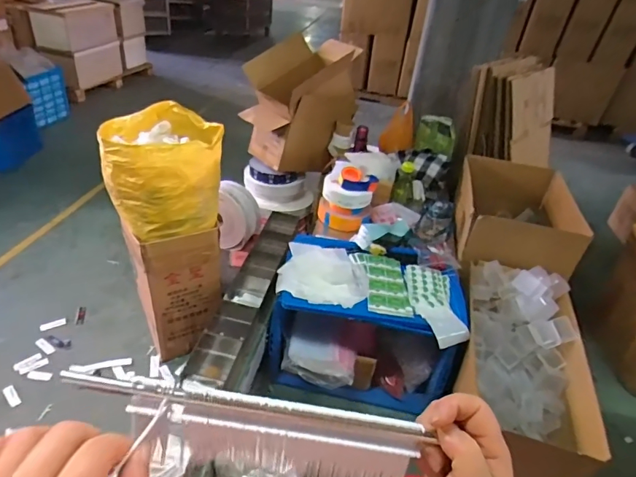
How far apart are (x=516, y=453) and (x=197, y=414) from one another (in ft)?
3.86

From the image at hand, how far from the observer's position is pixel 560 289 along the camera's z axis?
1.52 metres

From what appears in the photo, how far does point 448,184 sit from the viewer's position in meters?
2.33

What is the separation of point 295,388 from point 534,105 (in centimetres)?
198.8

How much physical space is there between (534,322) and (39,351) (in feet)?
5.88

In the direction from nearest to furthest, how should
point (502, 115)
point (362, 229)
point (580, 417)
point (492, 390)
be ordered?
1. point (580, 417)
2. point (492, 390)
3. point (362, 229)
4. point (502, 115)

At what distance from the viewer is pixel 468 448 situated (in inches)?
11.81

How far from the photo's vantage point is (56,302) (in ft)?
6.09

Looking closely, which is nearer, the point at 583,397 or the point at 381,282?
the point at 583,397

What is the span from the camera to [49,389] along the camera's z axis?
156.8 centimetres

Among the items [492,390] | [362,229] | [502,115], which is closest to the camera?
[492,390]

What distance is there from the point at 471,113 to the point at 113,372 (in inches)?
76.69

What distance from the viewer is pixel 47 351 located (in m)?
1.65

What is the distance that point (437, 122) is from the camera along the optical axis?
210.6 cm

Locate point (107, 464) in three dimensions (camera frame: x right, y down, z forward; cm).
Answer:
(-11.9, 12.7, 24.8)

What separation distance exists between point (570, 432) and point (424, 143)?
4.526 feet

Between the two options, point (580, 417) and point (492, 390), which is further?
point (492, 390)

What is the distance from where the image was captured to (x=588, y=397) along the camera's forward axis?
124.4cm

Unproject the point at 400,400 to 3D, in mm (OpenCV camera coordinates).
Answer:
(300, 588, 1594)

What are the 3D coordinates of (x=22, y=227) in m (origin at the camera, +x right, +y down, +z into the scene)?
(-1.534, -0.055, 2.284)

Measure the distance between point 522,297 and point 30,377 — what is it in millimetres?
1763

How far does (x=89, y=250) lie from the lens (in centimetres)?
216.8
